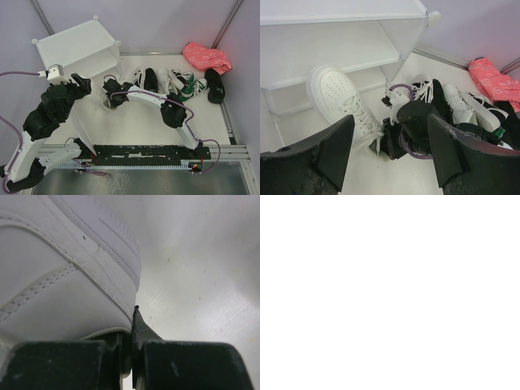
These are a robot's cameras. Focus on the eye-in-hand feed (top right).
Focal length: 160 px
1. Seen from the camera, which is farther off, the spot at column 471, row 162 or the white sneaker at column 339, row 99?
For the spot at column 471, row 162 versus the white sneaker at column 339, row 99, the deeper object is the white sneaker at column 339, row 99.
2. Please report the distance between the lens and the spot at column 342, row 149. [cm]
Seen from the camera, the spot at column 342, row 149 lies at a depth of 11.3 cm.
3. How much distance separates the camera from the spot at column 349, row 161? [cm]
The z-distance from the camera to the spot at column 349, row 161 is 47.3 cm.
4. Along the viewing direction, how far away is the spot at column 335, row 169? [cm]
The camera is separated from the spot at column 335, row 169 by 9.8 cm.
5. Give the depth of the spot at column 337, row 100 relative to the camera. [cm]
The distance between the camera and the spot at column 337, row 100 comes out to 32.1 cm.
